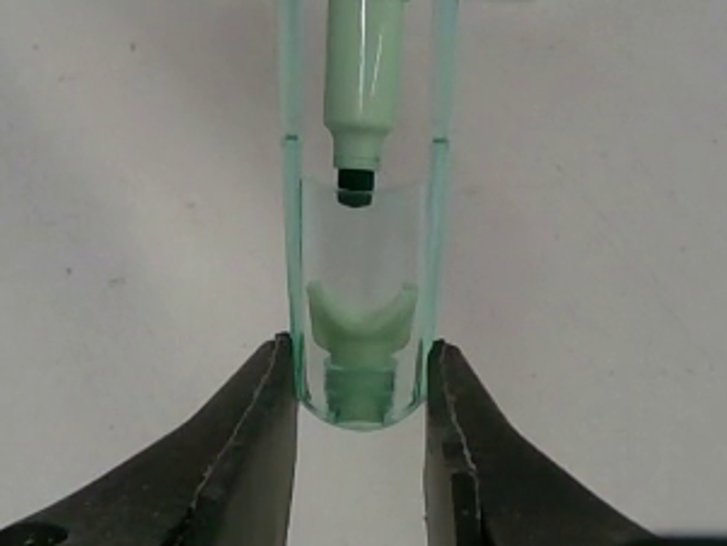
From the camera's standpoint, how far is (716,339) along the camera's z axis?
37.2 cm

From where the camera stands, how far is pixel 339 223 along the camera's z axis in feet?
0.44

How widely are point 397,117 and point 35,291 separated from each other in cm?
27.1

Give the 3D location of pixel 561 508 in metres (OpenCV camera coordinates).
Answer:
(0.018, 0.021, 0.085)

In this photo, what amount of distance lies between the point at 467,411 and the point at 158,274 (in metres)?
0.28

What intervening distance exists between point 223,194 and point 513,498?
322 mm

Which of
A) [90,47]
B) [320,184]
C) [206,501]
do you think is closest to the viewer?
[206,501]

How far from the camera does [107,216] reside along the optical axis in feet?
1.27

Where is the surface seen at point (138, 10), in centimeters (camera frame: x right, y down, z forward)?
(-10.6, -12.4, 45.0)

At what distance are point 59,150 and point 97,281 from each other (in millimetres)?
69

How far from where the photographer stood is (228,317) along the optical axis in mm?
366

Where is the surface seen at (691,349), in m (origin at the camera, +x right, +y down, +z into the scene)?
(0.130, 0.030, 0.369)

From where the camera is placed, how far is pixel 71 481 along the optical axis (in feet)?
1.08

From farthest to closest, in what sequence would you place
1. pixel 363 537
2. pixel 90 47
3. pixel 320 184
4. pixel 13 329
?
pixel 90 47 > pixel 13 329 > pixel 363 537 > pixel 320 184

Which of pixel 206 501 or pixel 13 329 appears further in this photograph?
pixel 13 329

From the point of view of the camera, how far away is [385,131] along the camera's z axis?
13.0 centimetres

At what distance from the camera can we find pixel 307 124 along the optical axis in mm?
138

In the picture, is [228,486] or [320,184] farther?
[320,184]

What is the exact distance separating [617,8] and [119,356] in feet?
0.97

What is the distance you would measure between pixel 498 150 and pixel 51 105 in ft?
0.65

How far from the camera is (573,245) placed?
0.39 m

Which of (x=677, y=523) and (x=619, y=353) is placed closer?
(x=677, y=523)

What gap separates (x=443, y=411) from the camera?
4.47 inches
